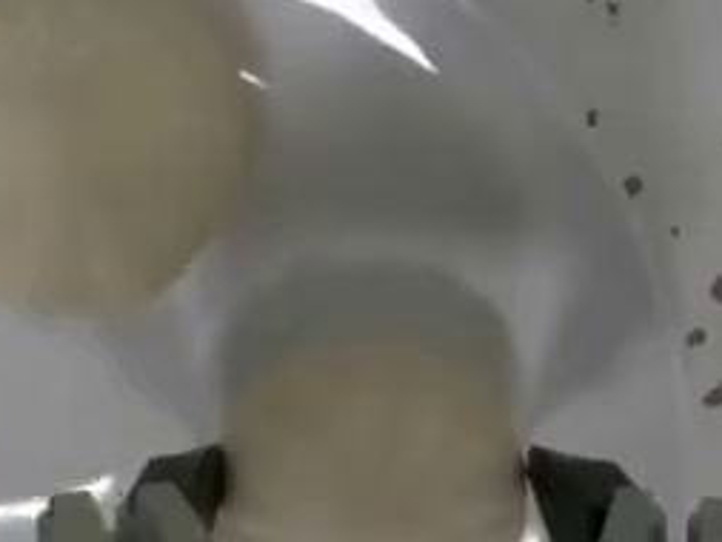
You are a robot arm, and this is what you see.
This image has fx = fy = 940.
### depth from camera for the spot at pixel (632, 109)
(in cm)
The z-distance from the camera to the spot at pixel (632, 109) is 25.8 centimeters.

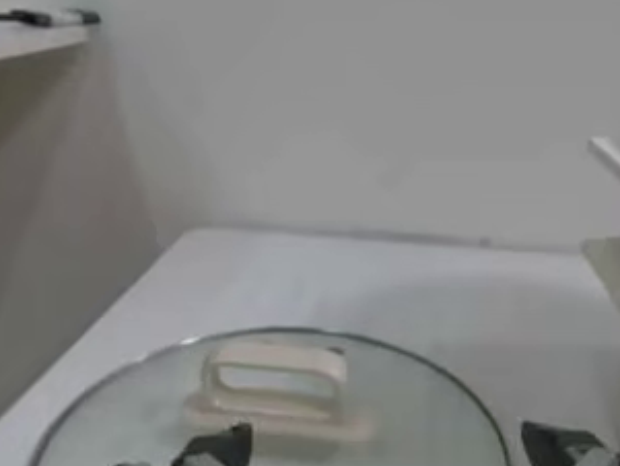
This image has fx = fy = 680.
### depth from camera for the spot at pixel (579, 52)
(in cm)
The z-distance from the camera to the spot at pixel (579, 52) is 62.7 centimeters.

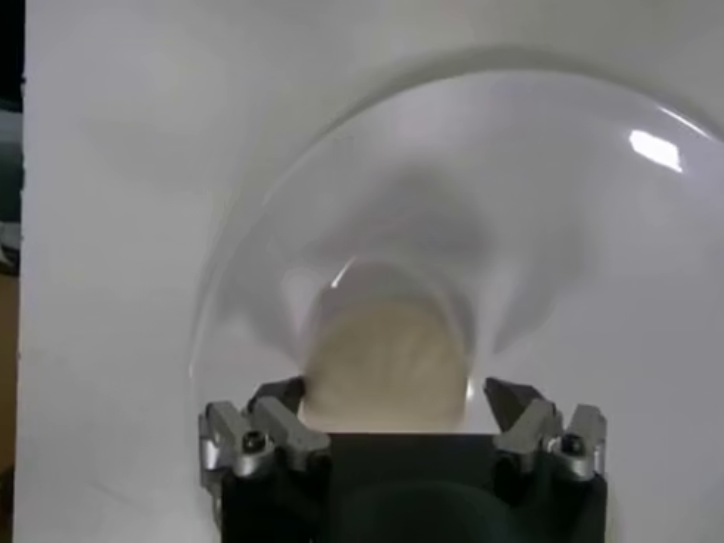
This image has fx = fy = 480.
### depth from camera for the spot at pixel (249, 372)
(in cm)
The z-distance from the camera to the spot at pixel (249, 372) is 23.7 centimeters.

